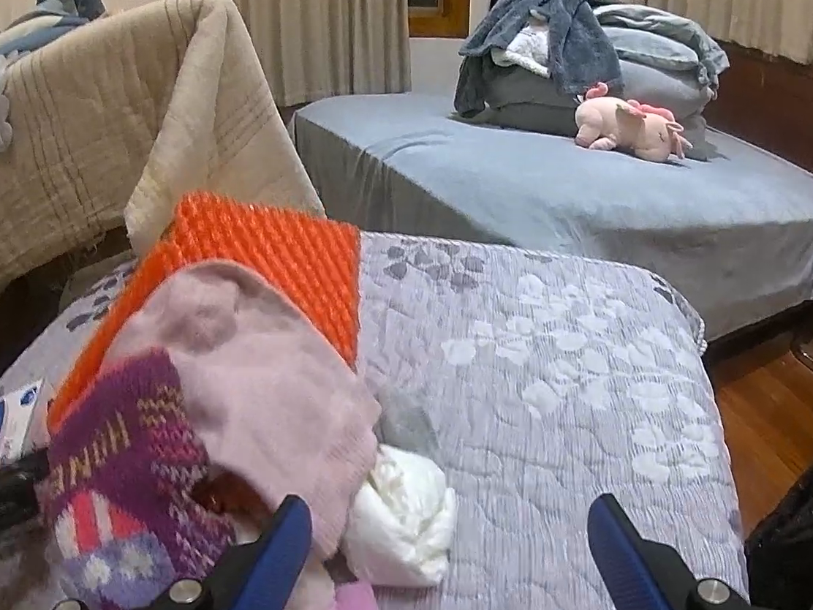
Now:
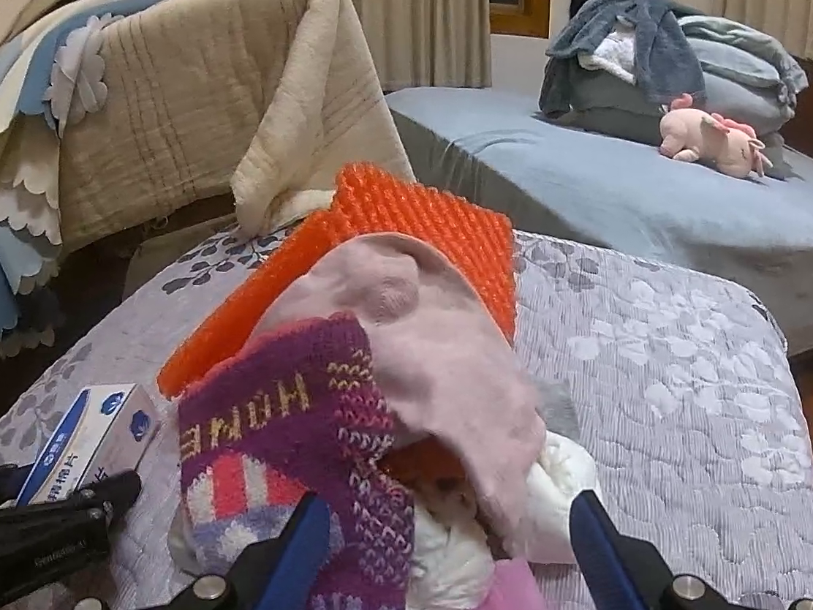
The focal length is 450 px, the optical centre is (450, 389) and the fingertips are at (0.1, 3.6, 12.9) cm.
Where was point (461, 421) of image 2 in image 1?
[257, 449]
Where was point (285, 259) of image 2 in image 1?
[132, 295]
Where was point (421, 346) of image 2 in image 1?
[229, 374]
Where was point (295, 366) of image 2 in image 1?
[115, 404]
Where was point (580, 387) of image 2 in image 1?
[450, 393]
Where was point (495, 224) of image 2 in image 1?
[338, 236]
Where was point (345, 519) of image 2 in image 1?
[172, 550]
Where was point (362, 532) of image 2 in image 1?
[186, 563]
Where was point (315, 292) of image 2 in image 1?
[145, 328]
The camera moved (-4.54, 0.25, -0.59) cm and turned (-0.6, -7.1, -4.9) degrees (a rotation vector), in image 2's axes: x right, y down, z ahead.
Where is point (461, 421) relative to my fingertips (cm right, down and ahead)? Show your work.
Match in image 1: (257, 449)
Lens distortion: too large to triangulate
Depth by eye ~ 13.6 cm
Right of the camera = (x - centre x) * depth / focal length = (461 - 450) * 13.6 / 450 = 0.3 cm
Down from the camera = (y - centre y) * depth / focal length = (421 - 389) * 13.6 / 450 = 1.0 cm
Offset = (right, down, depth) - fingertips = (0.3, 1.0, 13.6) - (0.1, 3.6, 12.9) = (0.2, -2.6, 0.7) cm
Between the fingers? no
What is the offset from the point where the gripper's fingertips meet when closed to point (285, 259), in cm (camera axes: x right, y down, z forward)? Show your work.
Match in image 1: (132, 295)
Lens distortion: too large to triangulate
Depth by eye ~ 18.8 cm
Right of the camera ~ -7.5 cm
Down from the camera ~ -5.9 cm
Offset = (right, down, depth) - fingertips = (-7.5, -5.9, 18.8) - (0.1, 3.6, 12.9) = (-7.6, -9.5, 5.9) cm
Between the fingers? no
